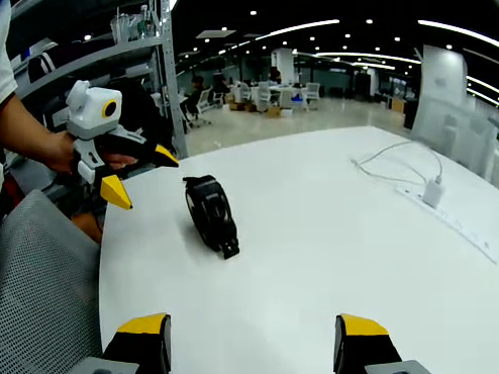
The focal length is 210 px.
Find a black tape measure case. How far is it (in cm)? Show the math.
Location: (208, 205)
Endpoints: (199, 177), (226, 257)
Span in the image = sqrt((226 - 199)^2 + (257 - 177)^2) = 84 px
Real span ≈ 11.3 cm
Depth = focal length * real span / span in the image = 210 * 11.3 / 84 = 28.2 cm
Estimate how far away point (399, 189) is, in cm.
39.7
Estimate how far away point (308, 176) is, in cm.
44.8
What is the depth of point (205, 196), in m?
0.262
